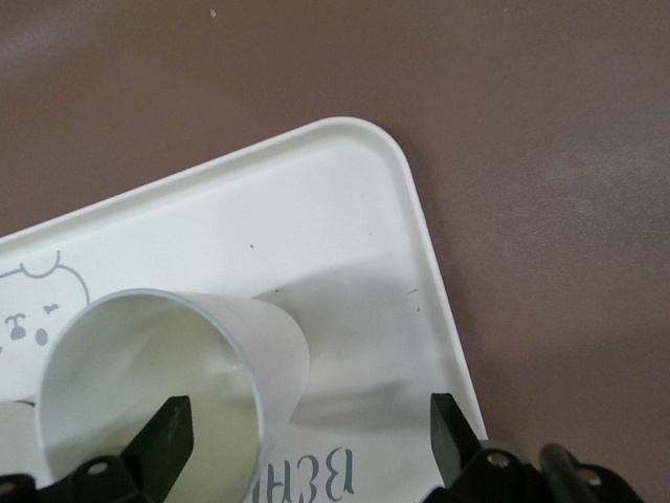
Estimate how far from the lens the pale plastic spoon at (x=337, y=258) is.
no pale plastic spoon visible
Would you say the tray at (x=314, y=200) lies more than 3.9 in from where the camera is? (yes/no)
yes
